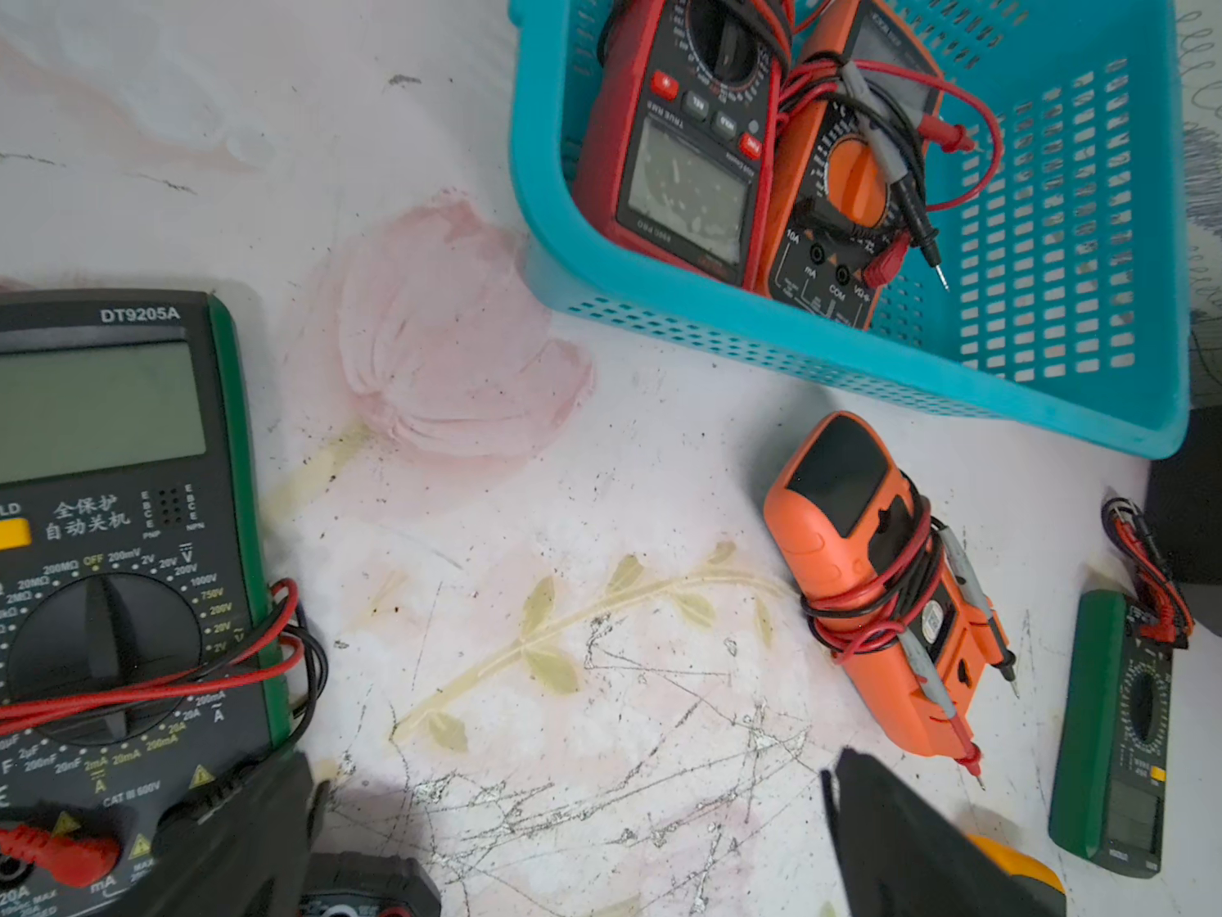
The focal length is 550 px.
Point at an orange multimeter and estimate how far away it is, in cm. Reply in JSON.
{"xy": [881, 567], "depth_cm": 26.1}
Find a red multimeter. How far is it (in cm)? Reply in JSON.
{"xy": [678, 141], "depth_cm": 22.2}
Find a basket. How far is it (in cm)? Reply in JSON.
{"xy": [1050, 342], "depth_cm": 31.1}
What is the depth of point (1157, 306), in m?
0.28
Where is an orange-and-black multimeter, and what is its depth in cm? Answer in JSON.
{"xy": [831, 206], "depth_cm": 26.1}
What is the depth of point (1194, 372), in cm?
51.5
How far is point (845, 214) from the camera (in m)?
0.27
